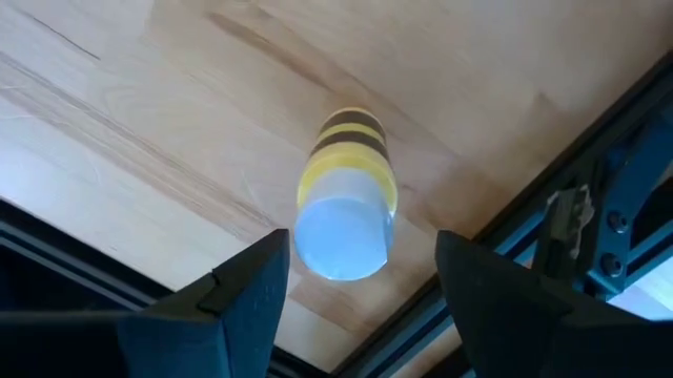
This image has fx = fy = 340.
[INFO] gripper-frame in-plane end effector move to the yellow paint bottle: left 1 cm, up 2 cm
